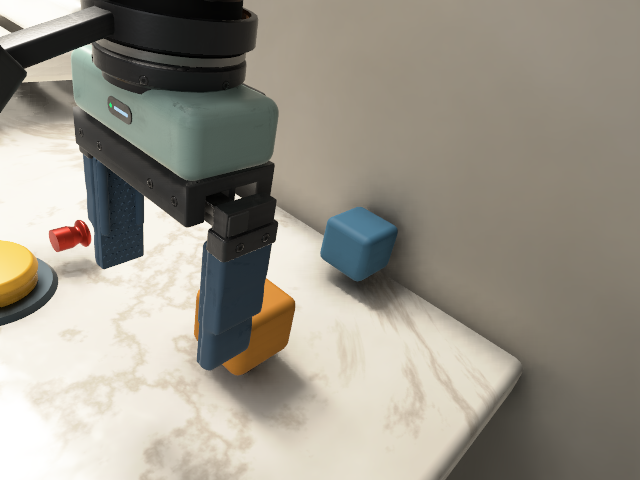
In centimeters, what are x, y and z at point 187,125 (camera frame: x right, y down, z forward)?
(-4.9, -4.2, 17.7)

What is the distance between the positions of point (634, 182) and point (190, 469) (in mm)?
390

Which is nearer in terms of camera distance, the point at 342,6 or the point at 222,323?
the point at 222,323

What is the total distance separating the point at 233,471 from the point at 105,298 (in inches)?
8.25

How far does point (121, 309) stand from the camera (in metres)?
0.436

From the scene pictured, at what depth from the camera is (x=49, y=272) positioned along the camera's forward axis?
452 millimetres

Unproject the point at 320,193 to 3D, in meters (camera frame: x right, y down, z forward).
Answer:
(0.001, -0.058, 0.596)

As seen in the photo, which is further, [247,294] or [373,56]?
[373,56]

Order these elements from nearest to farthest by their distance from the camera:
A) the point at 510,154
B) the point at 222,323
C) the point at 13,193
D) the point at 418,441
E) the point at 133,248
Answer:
the point at 222,323 → the point at 133,248 → the point at 418,441 → the point at 510,154 → the point at 13,193

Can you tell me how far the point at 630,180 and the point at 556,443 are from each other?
27.3 centimetres

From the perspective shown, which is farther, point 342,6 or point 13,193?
point 13,193

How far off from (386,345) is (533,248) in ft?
0.535

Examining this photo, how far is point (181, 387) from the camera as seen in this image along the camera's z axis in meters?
0.377

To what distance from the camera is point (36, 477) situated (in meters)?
0.300

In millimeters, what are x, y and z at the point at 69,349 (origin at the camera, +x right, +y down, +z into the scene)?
(-203, 89, 388)

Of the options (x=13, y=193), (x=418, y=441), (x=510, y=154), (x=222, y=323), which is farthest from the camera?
(x=13, y=193)

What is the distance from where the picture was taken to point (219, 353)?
242 millimetres

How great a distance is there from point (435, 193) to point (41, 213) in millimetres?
434

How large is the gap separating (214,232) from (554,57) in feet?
1.074

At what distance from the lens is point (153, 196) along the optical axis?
0.207 metres

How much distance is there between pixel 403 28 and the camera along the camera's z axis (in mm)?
461

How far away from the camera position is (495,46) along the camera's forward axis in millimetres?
410

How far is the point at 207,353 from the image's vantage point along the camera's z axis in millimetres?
238
